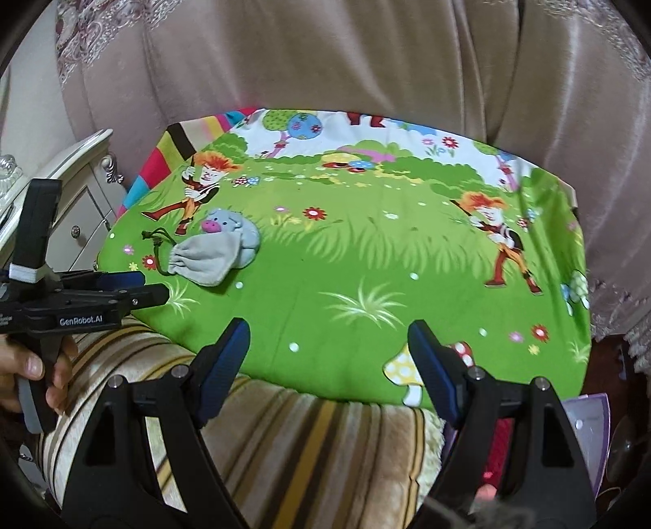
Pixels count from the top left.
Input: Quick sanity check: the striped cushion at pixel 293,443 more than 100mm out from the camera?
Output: Yes.
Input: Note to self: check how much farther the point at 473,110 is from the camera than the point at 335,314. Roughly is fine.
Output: 189mm.
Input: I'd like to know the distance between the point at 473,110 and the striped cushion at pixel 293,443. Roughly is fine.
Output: 713mm.
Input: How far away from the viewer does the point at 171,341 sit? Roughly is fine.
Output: 246mm.
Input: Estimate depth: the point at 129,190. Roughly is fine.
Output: 513mm.
